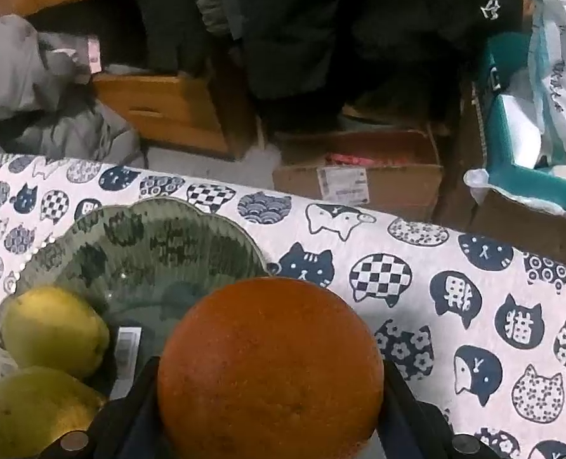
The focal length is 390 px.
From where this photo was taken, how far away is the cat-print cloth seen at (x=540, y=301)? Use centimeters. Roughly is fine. About 22 centimeters.
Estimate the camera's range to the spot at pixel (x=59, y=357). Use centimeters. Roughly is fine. About 22 centimeters.
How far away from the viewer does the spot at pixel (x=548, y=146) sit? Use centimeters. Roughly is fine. About 37 centimeters.
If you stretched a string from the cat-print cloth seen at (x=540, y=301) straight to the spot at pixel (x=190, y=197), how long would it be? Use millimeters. About 269 millimeters.
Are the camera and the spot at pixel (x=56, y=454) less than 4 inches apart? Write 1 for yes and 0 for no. 1
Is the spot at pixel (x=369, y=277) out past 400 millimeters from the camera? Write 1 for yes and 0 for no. 0
